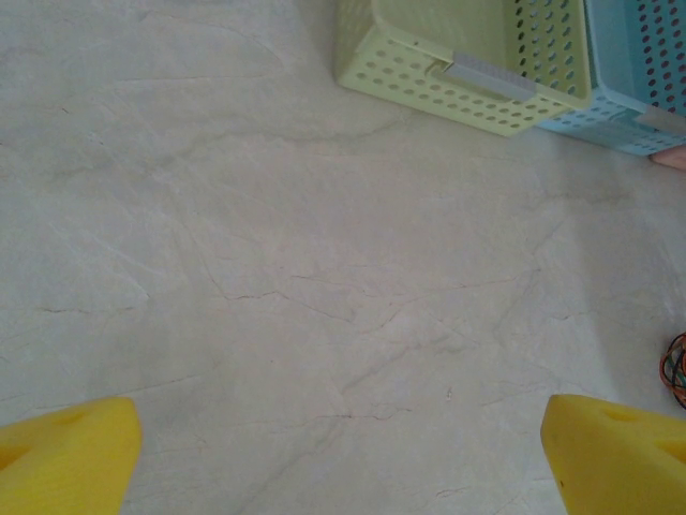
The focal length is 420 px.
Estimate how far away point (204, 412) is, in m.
0.261
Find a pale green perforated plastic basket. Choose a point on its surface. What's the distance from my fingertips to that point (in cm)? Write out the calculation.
Where the fingertips would meet: pixel (340, 418), depth ~ 9.3 cm
Pale green perforated plastic basket: pixel (512, 74), depth ~ 30.6 cm
Forward = object depth - fingertip depth = 30.6 - 9.3 = 21.3 cm
Right of the fingertips ~ 12.8 cm
Down from the fingertips ~ -17.0 cm
Straight-line distance = sqrt(forward**2 + right**2 + down**2) = sqrt(21.3**2 + 12.8**2 + (-17.0)**2) = 30.1 cm
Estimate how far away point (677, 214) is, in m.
0.521
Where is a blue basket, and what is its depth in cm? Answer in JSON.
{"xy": [635, 117], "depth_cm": 39.1}
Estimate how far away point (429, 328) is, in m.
0.340
